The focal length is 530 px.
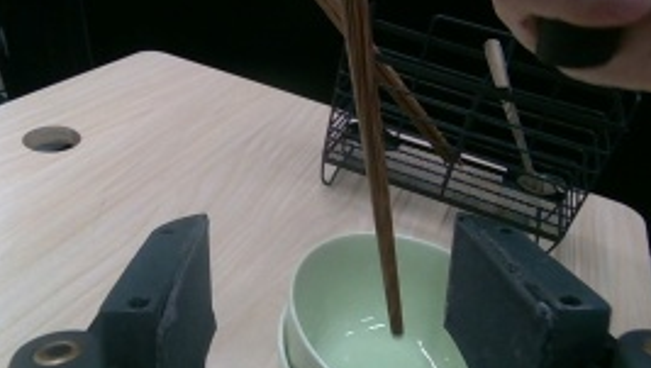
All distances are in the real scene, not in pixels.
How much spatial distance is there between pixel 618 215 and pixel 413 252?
344 mm

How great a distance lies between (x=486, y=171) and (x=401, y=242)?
0.268m

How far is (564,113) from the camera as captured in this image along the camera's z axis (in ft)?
1.337

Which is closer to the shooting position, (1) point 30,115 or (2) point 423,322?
(2) point 423,322

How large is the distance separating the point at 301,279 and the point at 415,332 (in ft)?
0.287

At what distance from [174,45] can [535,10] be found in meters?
1.293

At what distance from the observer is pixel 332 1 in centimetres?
37.2

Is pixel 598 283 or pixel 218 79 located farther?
pixel 218 79

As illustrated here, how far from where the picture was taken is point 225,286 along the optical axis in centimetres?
34.8

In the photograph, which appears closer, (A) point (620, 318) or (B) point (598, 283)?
(A) point (620, 318)

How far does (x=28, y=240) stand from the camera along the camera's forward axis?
0.347 meters

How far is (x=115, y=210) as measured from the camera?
393 mm

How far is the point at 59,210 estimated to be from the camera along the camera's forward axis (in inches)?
14.97

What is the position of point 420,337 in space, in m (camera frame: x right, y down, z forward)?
(0.052, 0.086, 0.294)

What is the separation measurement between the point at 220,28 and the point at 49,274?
1027 millimetres

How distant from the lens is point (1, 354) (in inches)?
10.62

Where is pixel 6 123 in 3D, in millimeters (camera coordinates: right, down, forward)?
(-296, -57, 468)

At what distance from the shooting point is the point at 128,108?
53.6 centimetres

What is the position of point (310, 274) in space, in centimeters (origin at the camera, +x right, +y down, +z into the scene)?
(-0.8, 4.5, 25.9)

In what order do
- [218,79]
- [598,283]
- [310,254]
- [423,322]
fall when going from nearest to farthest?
[310,254] → [423,322] → [598,283] → [218,79]

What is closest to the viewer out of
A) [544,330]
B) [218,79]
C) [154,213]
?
[544,330]

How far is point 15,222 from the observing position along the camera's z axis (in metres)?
0.359

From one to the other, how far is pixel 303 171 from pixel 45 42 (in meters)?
1.217
